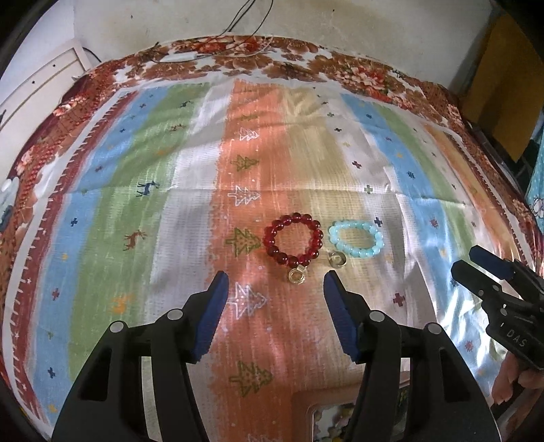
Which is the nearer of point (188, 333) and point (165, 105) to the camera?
point (188, 333)

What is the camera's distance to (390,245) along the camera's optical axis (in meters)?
0.263

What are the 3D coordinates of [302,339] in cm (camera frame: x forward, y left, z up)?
(18.9, -2.7, -11.7)

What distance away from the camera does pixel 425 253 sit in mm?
266

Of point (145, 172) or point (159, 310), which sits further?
point (145, 172)

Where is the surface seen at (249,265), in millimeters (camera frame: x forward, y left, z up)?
(224, 29, -45)

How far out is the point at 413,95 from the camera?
653 mm

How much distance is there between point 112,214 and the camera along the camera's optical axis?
227 millimetres

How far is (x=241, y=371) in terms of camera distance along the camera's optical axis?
163 mm

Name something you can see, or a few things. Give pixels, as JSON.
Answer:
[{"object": "pinkish-brown framed box", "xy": [340, 401]}]

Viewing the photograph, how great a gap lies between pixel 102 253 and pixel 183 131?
258 mm

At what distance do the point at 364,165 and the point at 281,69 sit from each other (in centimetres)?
47.8

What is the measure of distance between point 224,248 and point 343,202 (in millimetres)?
176

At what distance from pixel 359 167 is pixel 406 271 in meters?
0.192

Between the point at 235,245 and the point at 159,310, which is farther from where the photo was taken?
the point at 235,245

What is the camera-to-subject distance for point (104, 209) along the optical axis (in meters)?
0.227

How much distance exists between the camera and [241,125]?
358 mm

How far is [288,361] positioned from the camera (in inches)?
6.91
